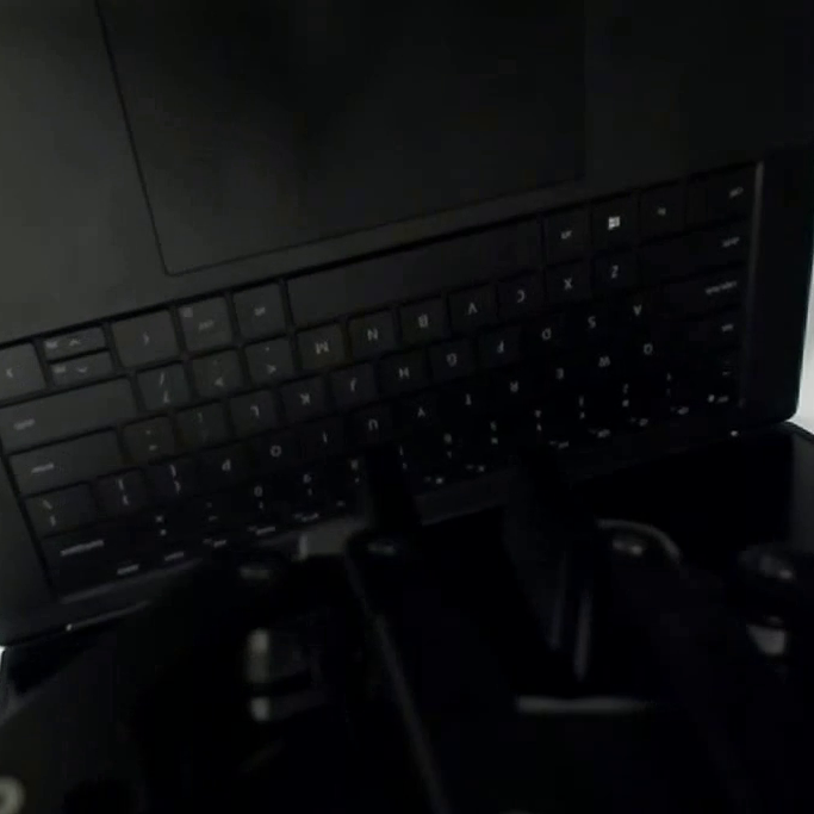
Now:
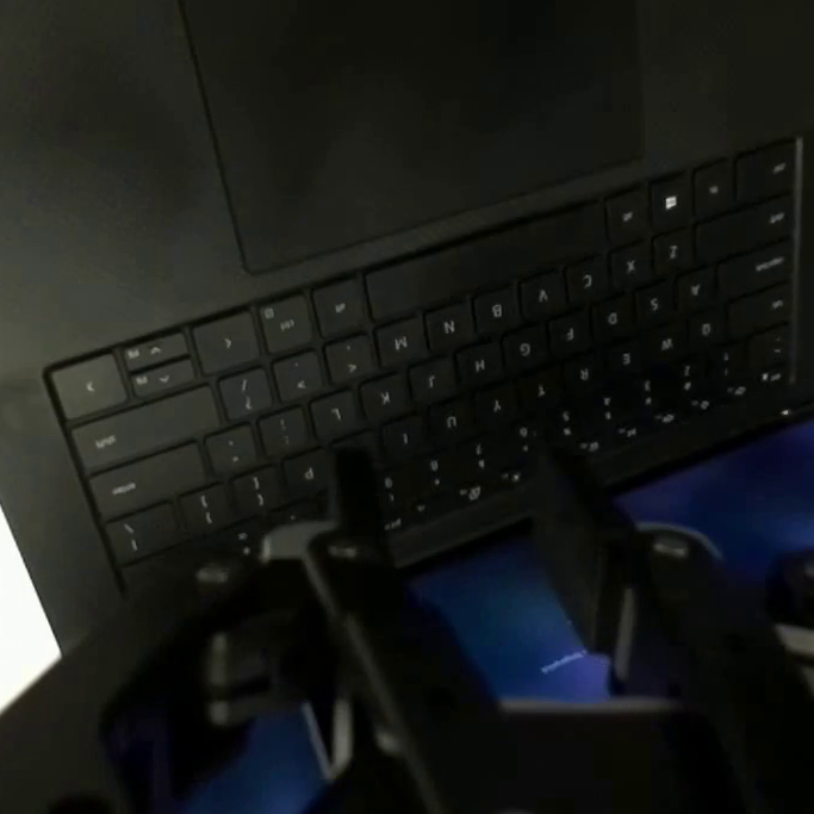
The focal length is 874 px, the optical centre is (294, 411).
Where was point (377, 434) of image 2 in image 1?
[295, 432]
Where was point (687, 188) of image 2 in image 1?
[632, 209]
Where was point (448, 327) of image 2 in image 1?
[371, 334]
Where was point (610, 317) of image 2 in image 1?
[544, 332]
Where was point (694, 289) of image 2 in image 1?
[636, 308]
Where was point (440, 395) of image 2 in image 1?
[361, 399]
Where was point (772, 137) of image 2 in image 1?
[730, 160]
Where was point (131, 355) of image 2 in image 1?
[50, 346]
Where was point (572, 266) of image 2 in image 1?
[505, 281]
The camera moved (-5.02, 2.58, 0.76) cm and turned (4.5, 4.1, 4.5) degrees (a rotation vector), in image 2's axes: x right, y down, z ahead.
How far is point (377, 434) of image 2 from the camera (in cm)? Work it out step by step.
Match in image 1: (295, 432)
Lens distortion: small
Corrected for the turn = (295, 432) rotated by (-4.5, -4.1, -4.5) degrees = (237, 503)
Parallax in x = 237 - 377 = -140 px
Pixels from centre = 237 - 294 = -57 px
Depth = (focal length * move right - pixels from centre * move ahead) / parallax = (874 * (-5.02) - (-57) * 0.76) / (-140) = (-4387.48 - (-43.32)) / (-140) = -4344.16 / (-140) = 31.0 cm
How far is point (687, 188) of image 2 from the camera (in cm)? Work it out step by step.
Match in image 1: (632, 209)
Lens distortion: small
Corrected for the turn = (632, 209) rotated by (-4.5, -4.1, -4.5) degrees = (544, 262)
Parallax in x = 544 - 687 = -143 px
Pixels from centre = 544 - 294 = 250 px
Depth = (focal length * move right - pixels from centre * move ahead) / parallax = (874 * (-5.02) - 250 * 0.76) / (-143) = (-4387.48 - 190) / (-143) = -4577.48 / (-143) = 32.0 cm
